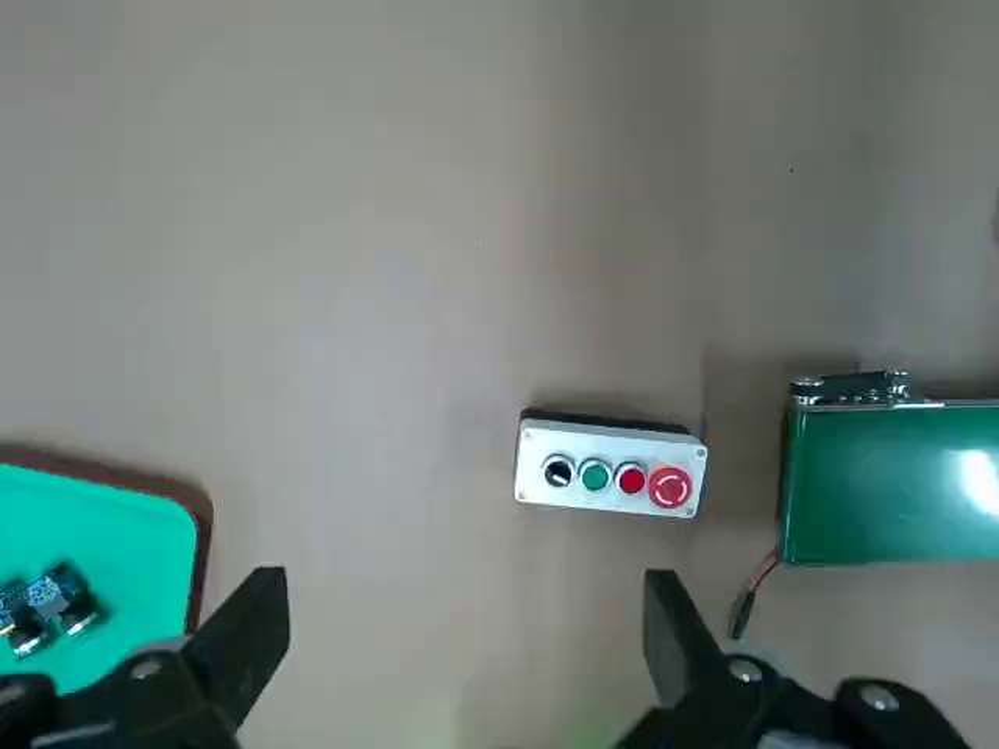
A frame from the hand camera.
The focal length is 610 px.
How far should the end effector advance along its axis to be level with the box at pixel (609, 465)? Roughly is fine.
15 inches
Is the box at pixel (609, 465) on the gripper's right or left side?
right
